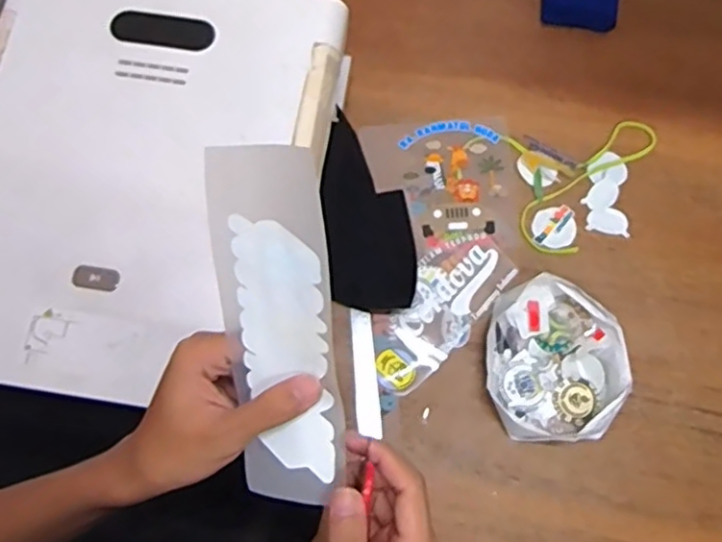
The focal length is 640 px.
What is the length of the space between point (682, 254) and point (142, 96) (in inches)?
28.23

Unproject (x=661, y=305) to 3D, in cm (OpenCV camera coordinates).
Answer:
(39.4, 4.5, 85.0)

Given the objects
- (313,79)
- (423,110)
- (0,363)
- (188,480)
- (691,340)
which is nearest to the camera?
(188,480)

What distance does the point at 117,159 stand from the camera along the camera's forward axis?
0.711m

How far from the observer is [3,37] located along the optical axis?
0.741 meters

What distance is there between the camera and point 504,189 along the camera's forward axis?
2.921ft

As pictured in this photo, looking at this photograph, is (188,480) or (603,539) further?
(603,539)

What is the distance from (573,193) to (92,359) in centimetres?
64.5

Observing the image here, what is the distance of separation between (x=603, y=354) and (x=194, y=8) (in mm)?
645

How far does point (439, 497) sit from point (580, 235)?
1.279 feet

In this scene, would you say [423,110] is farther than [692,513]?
Yes

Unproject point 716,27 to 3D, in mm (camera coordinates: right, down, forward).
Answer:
(532, -365, 972)

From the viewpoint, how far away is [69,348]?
0.652 metres

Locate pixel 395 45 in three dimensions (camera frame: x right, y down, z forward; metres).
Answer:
(0.052, -0.337, 0.963)

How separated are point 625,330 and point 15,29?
0.831 metres

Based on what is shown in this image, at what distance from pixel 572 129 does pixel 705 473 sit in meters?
0.480

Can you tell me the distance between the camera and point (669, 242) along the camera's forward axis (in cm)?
87.8

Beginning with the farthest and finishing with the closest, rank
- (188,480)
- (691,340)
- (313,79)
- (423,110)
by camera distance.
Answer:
(423,110) > (691,340) > (313,79) > (188,480)

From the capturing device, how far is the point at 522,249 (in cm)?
86.6

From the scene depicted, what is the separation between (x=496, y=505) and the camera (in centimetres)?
78.0

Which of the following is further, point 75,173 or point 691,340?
point 691,340

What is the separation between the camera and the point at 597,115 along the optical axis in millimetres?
925

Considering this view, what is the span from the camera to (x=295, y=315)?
333mm
